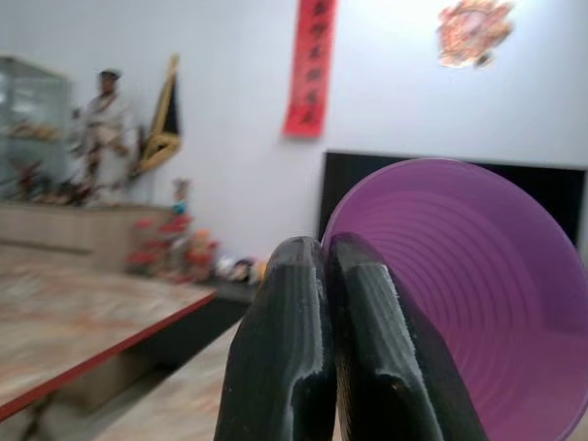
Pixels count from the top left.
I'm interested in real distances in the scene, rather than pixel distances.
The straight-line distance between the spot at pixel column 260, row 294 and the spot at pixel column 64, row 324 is 86.4 centimetres.
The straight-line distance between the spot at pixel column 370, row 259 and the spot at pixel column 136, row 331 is 80.5 centimetres.
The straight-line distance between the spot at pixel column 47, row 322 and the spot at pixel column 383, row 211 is 85.8 centimetres.
